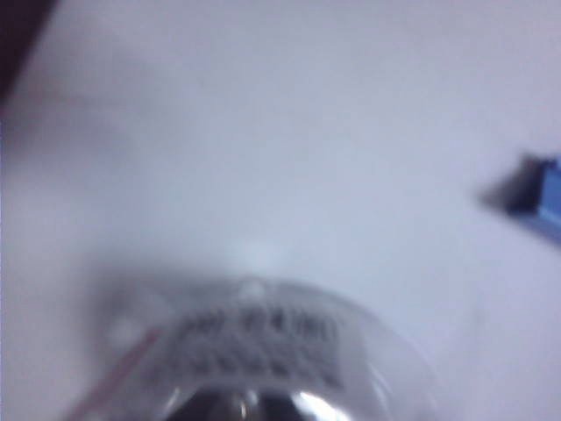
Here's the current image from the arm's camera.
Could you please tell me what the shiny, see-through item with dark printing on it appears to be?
Clear plastic, probably packaging
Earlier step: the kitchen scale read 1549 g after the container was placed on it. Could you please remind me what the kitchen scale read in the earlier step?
1549 g
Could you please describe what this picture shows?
A blurry close view of a pale surface with a shiny, see-through plastic item with dark printing at the bottom, part of a blue object at the right edge and a dark area in the top-left corner.
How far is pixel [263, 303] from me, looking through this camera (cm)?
10.1
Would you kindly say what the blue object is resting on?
A pale, whitish surface
